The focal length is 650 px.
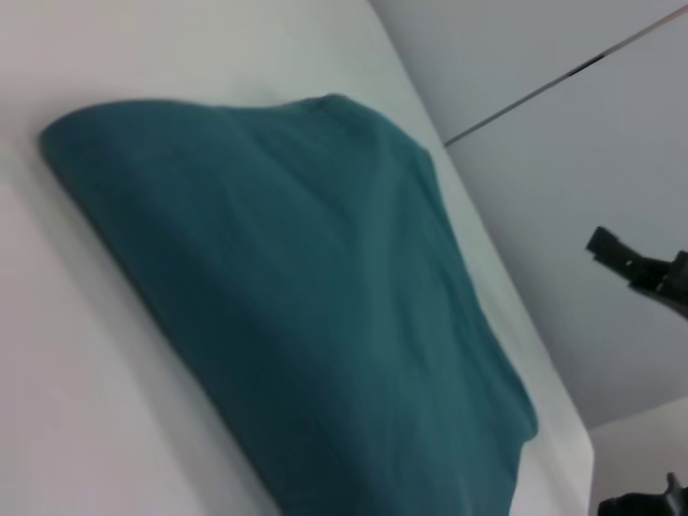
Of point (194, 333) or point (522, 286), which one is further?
point (522, 286)

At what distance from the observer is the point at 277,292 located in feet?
0.70

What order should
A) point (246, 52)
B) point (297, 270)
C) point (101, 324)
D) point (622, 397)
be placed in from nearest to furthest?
point (101, 324), point (297, 270), point (246, 52), point (622, 397)

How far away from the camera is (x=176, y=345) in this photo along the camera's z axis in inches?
8.31

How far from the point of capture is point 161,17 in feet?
1.02

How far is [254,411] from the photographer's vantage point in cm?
21.1

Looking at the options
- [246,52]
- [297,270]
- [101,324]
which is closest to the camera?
[101,324]

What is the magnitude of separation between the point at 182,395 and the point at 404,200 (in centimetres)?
19.6

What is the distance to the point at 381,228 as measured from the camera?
1.000 ft

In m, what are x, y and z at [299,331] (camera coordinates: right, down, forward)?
(-0.012, 0.023, 0.213)

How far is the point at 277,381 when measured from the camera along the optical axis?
0.21 m

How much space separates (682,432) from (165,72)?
246.7 centimetres

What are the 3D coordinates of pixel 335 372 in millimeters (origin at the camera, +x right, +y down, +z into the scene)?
(0, 36, 216)

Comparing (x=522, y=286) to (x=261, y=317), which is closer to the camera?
(x=261, y=317)

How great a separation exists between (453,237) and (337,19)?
30.3cm

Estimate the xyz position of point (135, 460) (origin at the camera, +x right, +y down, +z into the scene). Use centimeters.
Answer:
(-5.4, 5.3, 17.7)

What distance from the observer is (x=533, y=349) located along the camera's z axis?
2.305 ft

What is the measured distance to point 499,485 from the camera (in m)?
0.32

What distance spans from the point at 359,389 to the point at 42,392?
0.10 m

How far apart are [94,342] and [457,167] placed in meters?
0.69

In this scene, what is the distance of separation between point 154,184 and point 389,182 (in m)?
0.16

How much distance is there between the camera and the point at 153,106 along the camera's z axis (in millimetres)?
222

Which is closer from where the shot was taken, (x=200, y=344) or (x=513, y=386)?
(x=200, y=344)
